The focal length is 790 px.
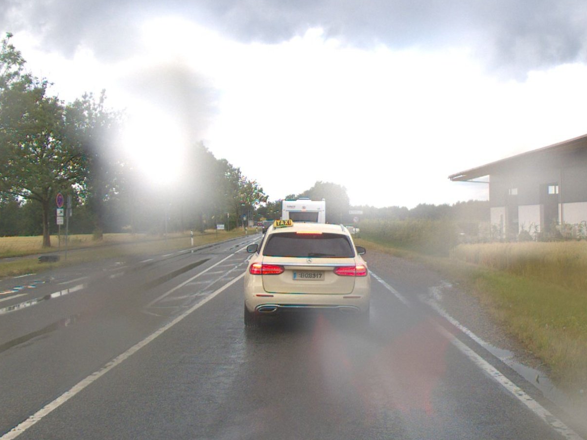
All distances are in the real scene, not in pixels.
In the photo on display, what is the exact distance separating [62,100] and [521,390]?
5152 cm

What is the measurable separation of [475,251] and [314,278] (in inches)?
969

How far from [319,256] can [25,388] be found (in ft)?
14.6

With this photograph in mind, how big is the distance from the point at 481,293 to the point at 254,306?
7.56 meters

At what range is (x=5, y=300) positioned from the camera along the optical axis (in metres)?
17.2

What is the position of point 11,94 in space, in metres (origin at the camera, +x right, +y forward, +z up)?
(-13.21, 37.58, 5.62)

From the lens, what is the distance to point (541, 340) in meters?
9.51

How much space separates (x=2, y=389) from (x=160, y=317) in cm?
523

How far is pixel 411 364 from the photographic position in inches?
337

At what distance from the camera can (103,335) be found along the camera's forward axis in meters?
10.8

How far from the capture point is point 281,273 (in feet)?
34.6

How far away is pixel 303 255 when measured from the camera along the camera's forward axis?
34.9 ft

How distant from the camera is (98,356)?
9150 mm

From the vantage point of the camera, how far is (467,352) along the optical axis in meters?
9.28

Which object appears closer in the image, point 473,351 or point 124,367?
point 124,367

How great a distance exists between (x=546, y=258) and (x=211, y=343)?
16.0 meters

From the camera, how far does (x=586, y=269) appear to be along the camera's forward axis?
20.2 meters

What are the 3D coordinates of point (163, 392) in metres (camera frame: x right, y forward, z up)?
(-1.17, 7.18, -1.48)

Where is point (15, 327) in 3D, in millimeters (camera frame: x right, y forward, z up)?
(-4310, 12442, -1586)

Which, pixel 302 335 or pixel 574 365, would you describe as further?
pixel 302 335

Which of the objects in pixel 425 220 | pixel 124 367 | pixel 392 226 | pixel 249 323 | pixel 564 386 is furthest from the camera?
pixel 392 226

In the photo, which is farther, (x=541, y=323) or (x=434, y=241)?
(x=434, y=241)

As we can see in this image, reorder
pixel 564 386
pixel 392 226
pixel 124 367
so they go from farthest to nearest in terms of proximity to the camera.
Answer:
1. pixel 392 226
2. pixel 124 367
3. pixel 564 386
